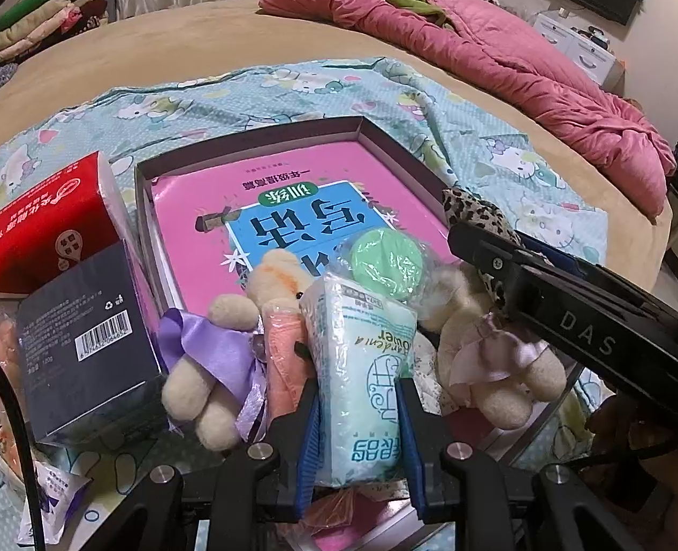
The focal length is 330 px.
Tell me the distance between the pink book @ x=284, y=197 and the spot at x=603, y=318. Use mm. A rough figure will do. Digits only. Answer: 232
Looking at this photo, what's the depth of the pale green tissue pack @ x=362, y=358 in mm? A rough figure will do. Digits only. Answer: 105
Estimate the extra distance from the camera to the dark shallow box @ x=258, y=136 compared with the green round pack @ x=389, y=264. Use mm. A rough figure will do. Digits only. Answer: 109
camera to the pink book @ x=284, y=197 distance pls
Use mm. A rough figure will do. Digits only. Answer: 257
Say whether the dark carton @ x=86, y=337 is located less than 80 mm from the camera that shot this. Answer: Nope
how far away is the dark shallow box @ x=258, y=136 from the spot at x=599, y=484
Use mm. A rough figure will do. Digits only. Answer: 352
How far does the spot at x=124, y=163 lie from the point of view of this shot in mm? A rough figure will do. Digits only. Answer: 276
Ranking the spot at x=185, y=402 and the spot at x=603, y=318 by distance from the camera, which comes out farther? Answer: spot at x=185, y=402
